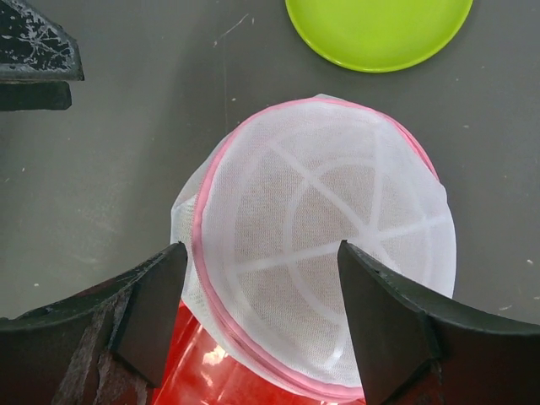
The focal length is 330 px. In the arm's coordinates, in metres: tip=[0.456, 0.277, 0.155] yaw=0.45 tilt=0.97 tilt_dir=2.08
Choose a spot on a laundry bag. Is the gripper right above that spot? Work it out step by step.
Laundry bag: pixel (317, 172)
Going straight down, the gripper lands at: (265, 248)
Gap right in the picture ≈ 0.027 m
Gap up in the picture ≈ 0.040 m
Picture right, in the arm's axes = (cos(yaw), sin(yaw)) = (cos(0.45), sin(0.45)) = (0.900, 0.435)
Picture up, in the arm's axes = (-sin(yaw), cos(yaw)) = (-0.435, 0.900)
Move = gap right × picture right + gap up × picture up = 0.027 × (0.900, 0.435) + 0.040 × (-0.435, 0.900) = (0.007, 0.048) m
Goal = tip + move = (0.456, 0.277) + (0.007, 0.048) = (0.463, 0.325) m
Length of the move = √(0.007² + 0.048²) = 0.049 m
Lined up (within 0.02 m)? 0.049 ≥ 0.02, so no
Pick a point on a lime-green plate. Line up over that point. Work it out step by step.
Lime-green plate: pixel (364, 35)
Going straight down, the gripper lands at: (265, 248)
Gap right in the picture ≈ 0.074 m
Gap up in the picture ≈ 0.174 m
Picture right, in the arm's axes = (cos(yaw), sin(yaw)) = (cos(0.45), sin(0.45)) = (0.900, 0.435)
Picture up, in the arm's axes = (-sin(yaw), cos(yaw)) = (-0.435, 0.900)
Move = gap right × picture right + gap up × picture up = 0.074 × (0.900, 0.435) + 0.174 × (-0.435, 0.900) = (-0.009, 0.189) m
Goal = tip + move = (0.456, 0.277) + (-0.009, 0.189) = (0.447, 0.466) m
Length of the move = √((-0.009)² + 0.189²) = 0.189 m
Lined up before the move (within 0.02 m)? 0.189 ≥ 0.02, so no
